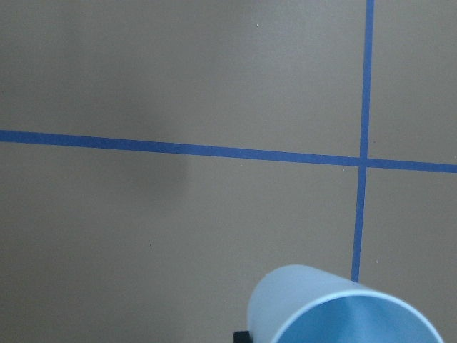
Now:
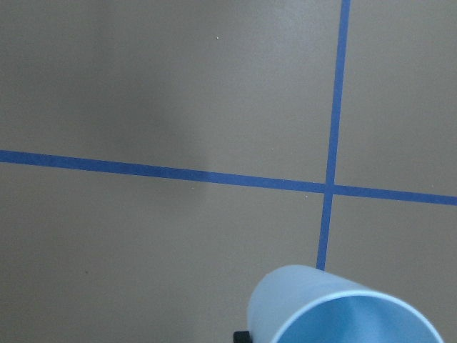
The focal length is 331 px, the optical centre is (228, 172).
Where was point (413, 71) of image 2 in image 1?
[435, 50]
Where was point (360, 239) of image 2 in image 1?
[392, 208]
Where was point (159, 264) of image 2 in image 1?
[214, 236]
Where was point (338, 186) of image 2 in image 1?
[372, 160]
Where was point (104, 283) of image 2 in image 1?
[165, 255]
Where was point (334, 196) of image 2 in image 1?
[368, 169]
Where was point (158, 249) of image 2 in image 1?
[212, 222]
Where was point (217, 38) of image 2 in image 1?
[257, 25]
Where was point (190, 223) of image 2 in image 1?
[239, 197]
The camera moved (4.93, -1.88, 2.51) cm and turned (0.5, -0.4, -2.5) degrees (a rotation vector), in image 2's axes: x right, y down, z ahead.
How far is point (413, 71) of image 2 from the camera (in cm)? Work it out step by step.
Match in image 1: (435, 50)
Lens distortion: small
With the camera's turn undone = (435, 50) rotated by (-0.5, 0.4, 2.5) degrees = (443, 62)
Shift in x = 443 - 413 = 30 px
Pixels from centre = 443 - 228 = 215 px
Depth = (focal length · move right - pixels from centre · move ahead) / shift = (331 · 4.93 - 215 · 2.51) / 30 = (1631.83 - 539.65) / 30 = 1092.18 / 30 = 36.4 cm
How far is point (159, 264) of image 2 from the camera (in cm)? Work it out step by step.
Match in image 1: (214, 236)
Lens distortion: small
With the camera's turn undone = (214, 236) rotated by (-0.5, 0.4, 2.5) degrees = (213, 238)
Shift in x = 213 - 159 = 54 px
Pixels from centre = 213 - 228 = -15 px
Depth = (focal length · move right - pixels from centre · move ahead) / shift = (331 · 4.93 - (-15) · 2.51) / 54 = (1631.83 - (-37.65)) / 54 = 1669.48 / 54 = 30.9 cm
